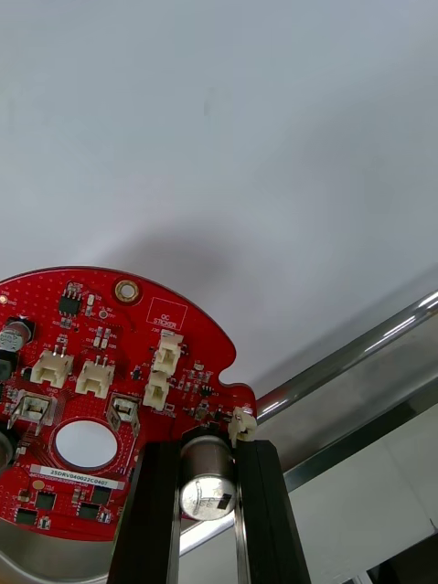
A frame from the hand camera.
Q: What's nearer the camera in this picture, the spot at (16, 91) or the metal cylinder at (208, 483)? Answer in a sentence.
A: Measured from the camera, the closer of the spot at (16, 91) and the metal cylinder at (208, 483) is the metal cylinder at (208, 483).
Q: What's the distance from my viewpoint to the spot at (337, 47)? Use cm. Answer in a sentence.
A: Along the camera's viewing axis, the spot at (337, 47) is 12.5 centimetres out.
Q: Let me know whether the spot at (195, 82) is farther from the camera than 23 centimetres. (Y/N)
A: N.
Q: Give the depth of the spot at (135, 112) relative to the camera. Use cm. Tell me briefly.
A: The spot at (135, 112) sits 12.3 centimetres from the camera.
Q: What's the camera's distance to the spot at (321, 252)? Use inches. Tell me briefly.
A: The spot at (321, 252) sits 5.8 inches from the camera.
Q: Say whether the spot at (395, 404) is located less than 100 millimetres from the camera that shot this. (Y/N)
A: N.
